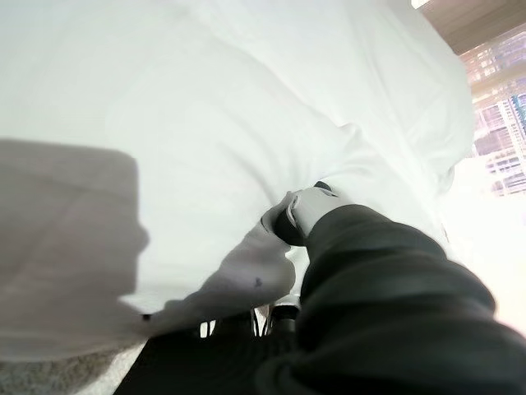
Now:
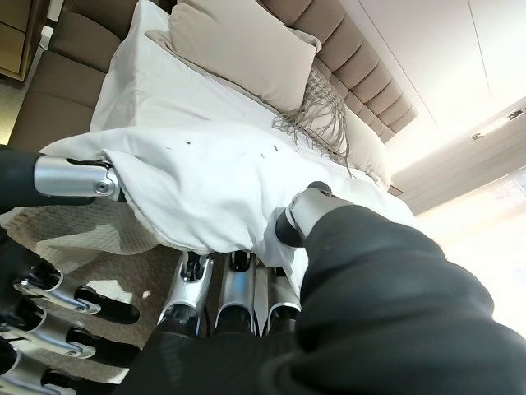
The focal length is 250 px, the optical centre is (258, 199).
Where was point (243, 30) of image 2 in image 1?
out of view
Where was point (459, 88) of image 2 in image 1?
out of view
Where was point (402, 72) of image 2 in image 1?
out of view
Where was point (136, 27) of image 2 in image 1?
out of view
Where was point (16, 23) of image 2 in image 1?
out of view
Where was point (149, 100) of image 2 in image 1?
out of view
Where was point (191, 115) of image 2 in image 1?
out of view
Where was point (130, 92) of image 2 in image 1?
out of view
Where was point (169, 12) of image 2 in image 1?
out of view
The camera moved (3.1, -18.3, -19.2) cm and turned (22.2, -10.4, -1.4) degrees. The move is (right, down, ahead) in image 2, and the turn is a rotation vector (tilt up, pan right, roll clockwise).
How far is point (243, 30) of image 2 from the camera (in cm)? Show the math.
In image 1: out of view, so can't triangulate
Estimated depth ≈ 84.6 cm
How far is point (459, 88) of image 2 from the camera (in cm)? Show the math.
In image 1: out of view, so can't triangulate
Estimated depth ≈ 181.3 cm
